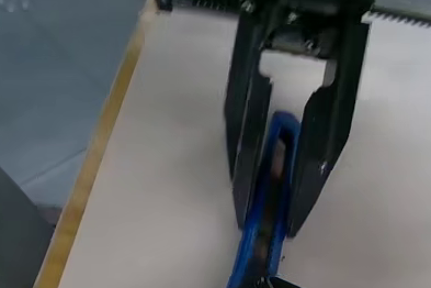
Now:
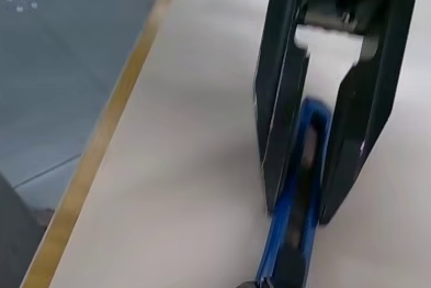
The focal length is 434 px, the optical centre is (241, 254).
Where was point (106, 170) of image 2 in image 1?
[106, 169]
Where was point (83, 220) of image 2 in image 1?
[88, 214]
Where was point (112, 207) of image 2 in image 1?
[112, 201]
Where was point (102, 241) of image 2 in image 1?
[106, 231]
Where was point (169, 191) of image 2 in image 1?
[162, 185]
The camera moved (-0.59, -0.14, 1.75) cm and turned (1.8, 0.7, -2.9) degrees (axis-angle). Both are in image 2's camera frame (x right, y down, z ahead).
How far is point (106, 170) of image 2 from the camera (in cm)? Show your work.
Same point in image 1: (106, 169)
Lens distortion: small
With the camera's turn undone = (106, 169) rotated by (-1.8, -0.7, 2.9) degrees = (105, 176)
Disparity in y = 176 - 170 = 6 px, too small to triangulate
Depth by eye ≈ 12.5 cm
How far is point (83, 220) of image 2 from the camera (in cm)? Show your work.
Same point in image 1: (88, 214)
Lens distortion: small
With the camera's turn undone = (88, 214) rotated by (-1.8, -0.7, 2.9) degrees = (84, 220)
Disparity in x = 84 - 83 = 1 px, too small to triangulate
Depth by eye ≈ 11.8 cm
